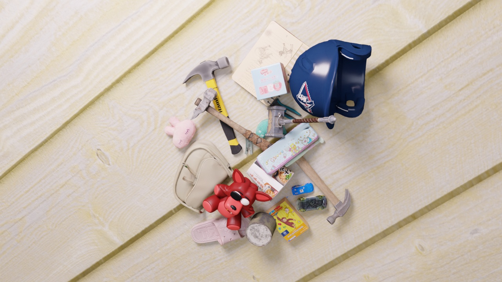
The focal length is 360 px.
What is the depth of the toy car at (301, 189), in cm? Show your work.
Edges: (291, 191), (313, 187)
Real size across the view ≈ 7.6 cm
Size in pixels = √((313 - 291)² + (191 - 187)²) = 22 px
Depth = focal length · real size / size in pixels = 360 · 7.6 / 22 = 124.4 cm
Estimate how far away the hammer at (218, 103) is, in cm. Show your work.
Edges: (219, 58), (233, 154)
Real size across the view ≈ 32.4 cm
Size in pixels = √((233 - 219)² + (154 - 58)²) = 97 px
Depth = focal length · real size / size in pixels = 360 · 32.4 / 97 = 120.2 cm
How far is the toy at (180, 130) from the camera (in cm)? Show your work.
Edges: (177, 118), (177, 148)
Real size across the view ≈ 10.1 cm
Size in pixels = 148 - 118 = 30 px
Depth = focal length · real size / size in pixels = 360 · 10.1 / 30 = 121.2 cm
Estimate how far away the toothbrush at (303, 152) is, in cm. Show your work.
Edges: (284, 165), (323, 139)
Real size across the view ≈ 15.5 cm
Size in pixels = √((323 - 284)² + (165 - 139)²) = 47 px
Depth = focal length · real size / size in pixels = 360 · 15.5 / 47 = 118.7 cm
